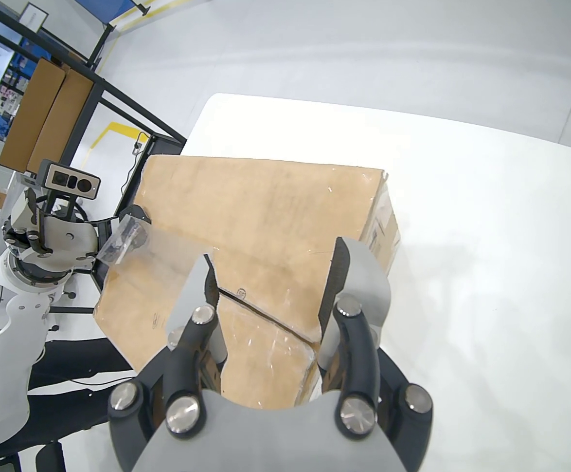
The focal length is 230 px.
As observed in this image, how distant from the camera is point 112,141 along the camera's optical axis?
214.7 cm

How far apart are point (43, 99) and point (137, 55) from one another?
2.817 m

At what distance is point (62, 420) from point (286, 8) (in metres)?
2.335

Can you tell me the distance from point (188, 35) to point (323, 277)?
110.05 inches

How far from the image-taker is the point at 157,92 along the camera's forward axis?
79.14 inches

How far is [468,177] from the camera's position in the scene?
273mm

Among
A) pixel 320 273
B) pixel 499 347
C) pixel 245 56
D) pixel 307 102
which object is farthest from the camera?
pixel 245 56

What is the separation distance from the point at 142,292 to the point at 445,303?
336 millimetres

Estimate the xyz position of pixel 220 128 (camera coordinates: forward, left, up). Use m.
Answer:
(0.537, 0.152, 0.239)

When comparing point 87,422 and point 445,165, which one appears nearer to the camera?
point 445,165

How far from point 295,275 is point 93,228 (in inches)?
10.92

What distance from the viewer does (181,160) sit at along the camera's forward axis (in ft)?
0.915

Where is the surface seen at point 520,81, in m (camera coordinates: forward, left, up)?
(0.781, -0.831, 0.547)

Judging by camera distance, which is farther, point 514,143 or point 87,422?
point 87,422

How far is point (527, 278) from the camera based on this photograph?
0.737ft

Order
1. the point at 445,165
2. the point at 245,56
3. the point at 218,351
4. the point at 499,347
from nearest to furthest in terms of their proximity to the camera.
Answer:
the point at 218,351, the point at 499,347, the point at 445,165, the point at 245,56

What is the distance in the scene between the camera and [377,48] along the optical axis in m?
1.105

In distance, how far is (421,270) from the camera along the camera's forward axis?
274 mm

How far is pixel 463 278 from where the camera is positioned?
0.252 m

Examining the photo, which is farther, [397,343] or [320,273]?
[397,343]

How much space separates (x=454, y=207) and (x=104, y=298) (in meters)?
0.451

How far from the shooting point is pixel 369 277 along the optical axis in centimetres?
8.8

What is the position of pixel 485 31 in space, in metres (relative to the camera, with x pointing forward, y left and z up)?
(0.881, -0.804, 0.819)
